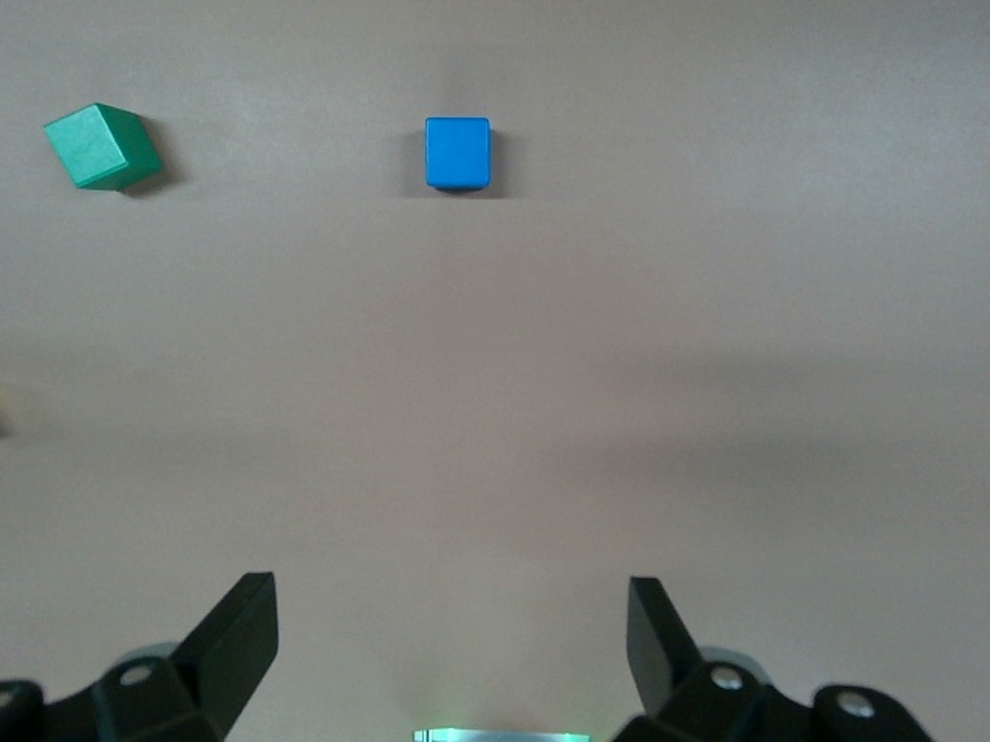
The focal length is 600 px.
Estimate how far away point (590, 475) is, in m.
0.578
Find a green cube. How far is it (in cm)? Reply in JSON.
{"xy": [102, 147], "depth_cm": 45.6}
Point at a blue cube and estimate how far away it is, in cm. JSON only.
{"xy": [458, 153], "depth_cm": 45.4}
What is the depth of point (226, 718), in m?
0.119
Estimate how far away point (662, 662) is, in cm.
11.8
